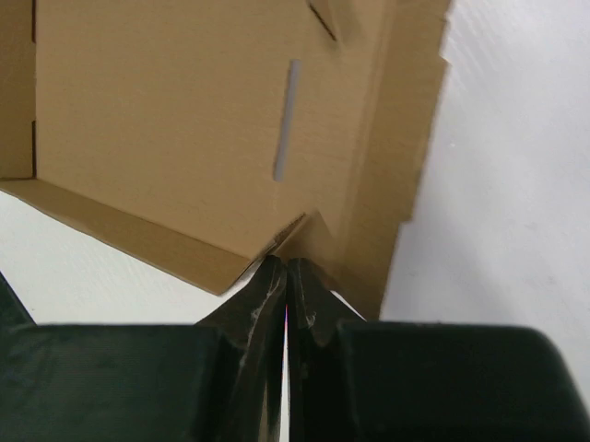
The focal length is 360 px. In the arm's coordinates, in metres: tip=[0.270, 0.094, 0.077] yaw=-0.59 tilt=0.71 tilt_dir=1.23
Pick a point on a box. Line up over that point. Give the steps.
Box: at (150, 110)
Where the gripper would land: (294, 252)
Gap right in the image ≈ -0.091 m
Gap up in the image ≈ 0.068 m
Image right, in the arm's axes = (cos(yaw), sin(yaw)) = (cos(-0.59), sin(-0.59)) = (0.831, -0.556)
Image up, in the arm's axes = (-sin(yaw), cos(yaw)) = (0.556, 0.831)
Move = gap right * image right + gap up * image up = -0.091 * (0.831, -0.556) + 0.068 * (0.556, 0.831) = (-0.038, 0.107) m
New position = tip + move = (0.270, 0.094) + (-0.038, 0.107) = (0.232, 0.201) m
Length of the move = sqrt((-0.038)^2 + 0.107^2) = 0.114 m
Lined up before the move (within 0.02 m)? 0.114 >= 0.02, so no
